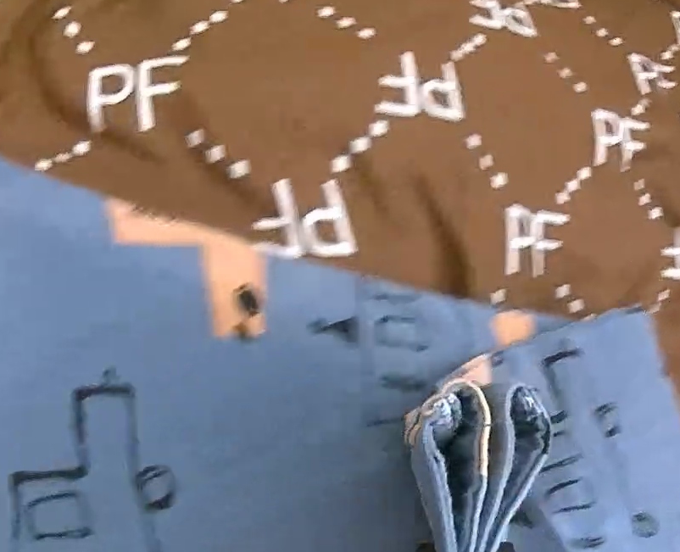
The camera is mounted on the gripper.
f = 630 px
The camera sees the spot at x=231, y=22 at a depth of 0.212 metres.
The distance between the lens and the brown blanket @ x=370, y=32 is 0.224 metres.
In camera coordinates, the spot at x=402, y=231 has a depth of 0.214 metres.
